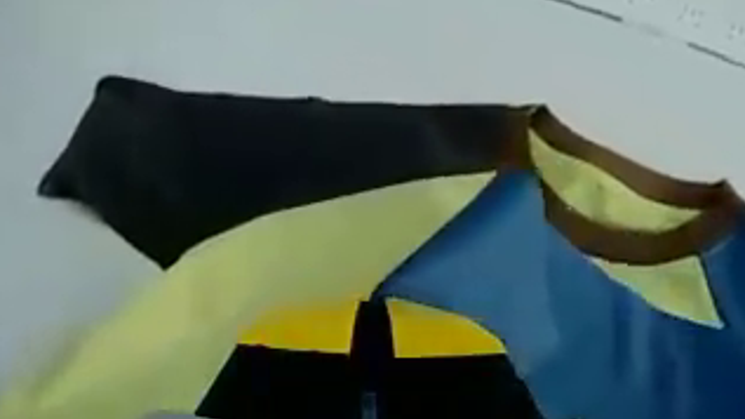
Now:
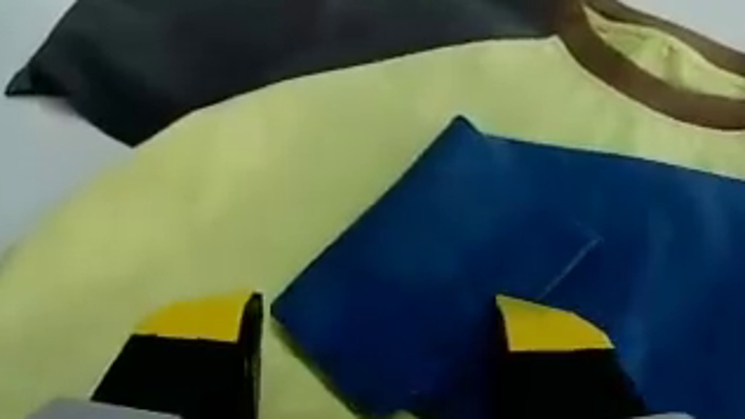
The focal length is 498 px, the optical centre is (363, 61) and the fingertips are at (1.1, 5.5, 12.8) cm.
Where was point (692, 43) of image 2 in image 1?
[623, 175]
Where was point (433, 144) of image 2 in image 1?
[382, 285]
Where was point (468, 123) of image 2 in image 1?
[416, 262]
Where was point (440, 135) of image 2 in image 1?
[390, 275]
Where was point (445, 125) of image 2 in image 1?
[397, 265]
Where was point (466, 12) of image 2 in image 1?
[425, 140]
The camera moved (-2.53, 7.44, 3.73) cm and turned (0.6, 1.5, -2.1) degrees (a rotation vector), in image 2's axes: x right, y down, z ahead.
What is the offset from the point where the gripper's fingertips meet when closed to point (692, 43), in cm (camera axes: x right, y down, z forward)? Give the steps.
Match in image 1: (623, 175)
Lens distortion: too large to triangulate
Depth by eye ~ 20.0 cm
Right of the camera ~ 15.6 cm
Down from the camera ~ -0.9 cm
From the fingertips = (right, down, depth) - fingertips = (15.6, -0.9, 20.0) - (1.1, 5.5, 12.8) = (14.5, -6.4, 7.2) cm
Between the fingers? no
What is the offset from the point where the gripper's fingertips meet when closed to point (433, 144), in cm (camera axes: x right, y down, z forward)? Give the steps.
Match in image 1: (382, 285)
Lens distortion: too large to triangulate
Depth by eye ~ 17.9 cm
Right of the camera = (x - centre x) * depth / focal length = (433 - 363) * 17.9 / 498 = 2.5 cm
Down from the camera = (y - centre y) * depth / focal length = (144 - 61) * 17.9 / 498 = 3.0 cm
From the fingertips = (right, down, depth) - fingertips = (2.5, 3.0, 17.9) - (1.1, 5.5, 12.8) = (1.4, -2.5, 5.1) cm
Between the fingers? no
